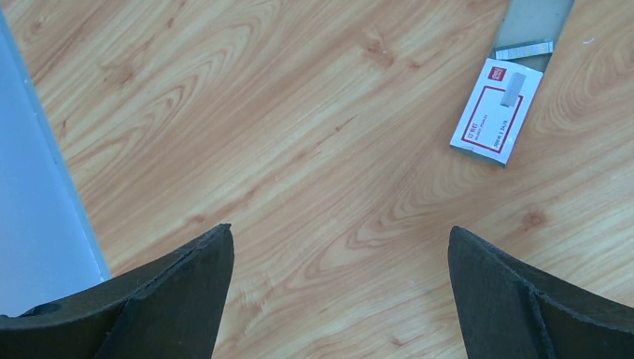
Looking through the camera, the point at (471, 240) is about 12 centimetres away.
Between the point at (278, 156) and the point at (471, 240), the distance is 24 centimetres.
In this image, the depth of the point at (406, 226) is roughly 30 centimetres.
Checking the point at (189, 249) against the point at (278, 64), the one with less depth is the point at (189, 249).
